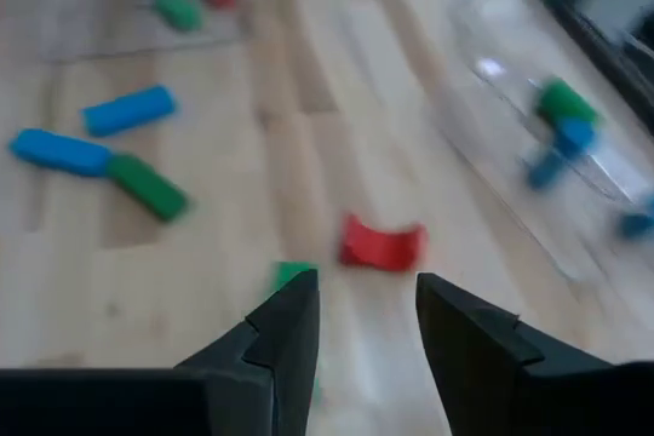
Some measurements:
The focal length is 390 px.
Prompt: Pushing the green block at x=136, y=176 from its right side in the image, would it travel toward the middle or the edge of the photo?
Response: The edge.

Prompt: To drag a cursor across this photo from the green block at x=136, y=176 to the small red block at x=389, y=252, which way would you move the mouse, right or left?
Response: Right.

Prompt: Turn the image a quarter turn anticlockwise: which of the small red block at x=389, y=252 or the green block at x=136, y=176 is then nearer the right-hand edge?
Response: The small red block.

